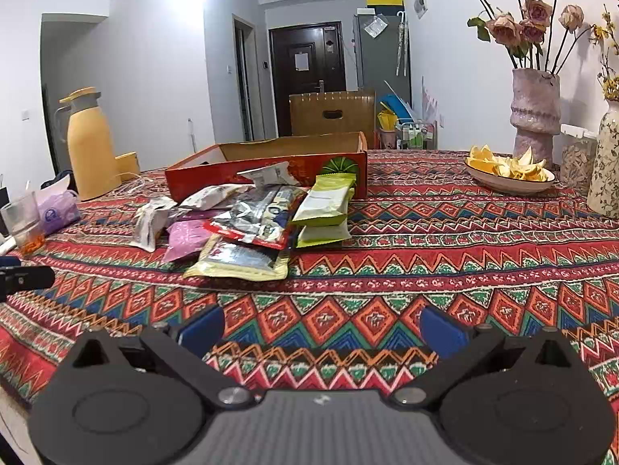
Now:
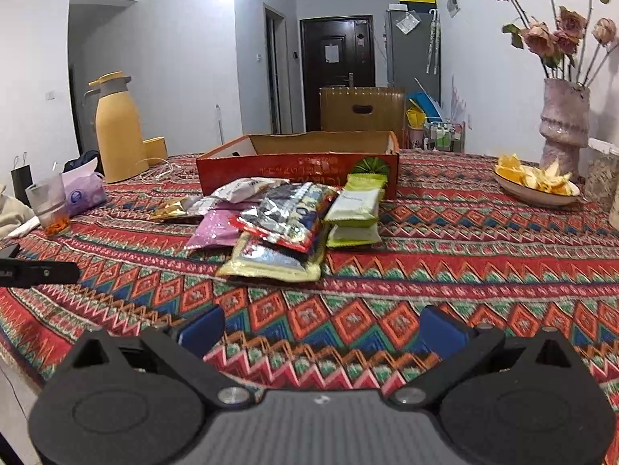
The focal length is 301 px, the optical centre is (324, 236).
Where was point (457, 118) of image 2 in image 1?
[428, 118]
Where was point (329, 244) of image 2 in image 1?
[298, 245]
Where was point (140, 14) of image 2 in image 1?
[111, 30]
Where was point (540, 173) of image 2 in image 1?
[513, 162]
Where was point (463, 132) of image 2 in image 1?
[435, 131]
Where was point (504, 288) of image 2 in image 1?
[482, 277]
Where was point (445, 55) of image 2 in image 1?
[414, 56]
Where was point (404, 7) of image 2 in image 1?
[372, 11]
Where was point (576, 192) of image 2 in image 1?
[551, 178]
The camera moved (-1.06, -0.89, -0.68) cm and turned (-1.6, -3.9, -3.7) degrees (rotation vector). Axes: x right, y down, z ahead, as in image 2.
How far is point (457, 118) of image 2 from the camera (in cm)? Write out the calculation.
Match in image 1: (428, 118)
Lens distortion: too large to triangulate
Depth ≈ 209.1 cm
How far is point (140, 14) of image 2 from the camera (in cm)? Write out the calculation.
Match in image 1: (111, 30)
Lens distortion: too large to triangulate
Depth ≈ 232.8 cm
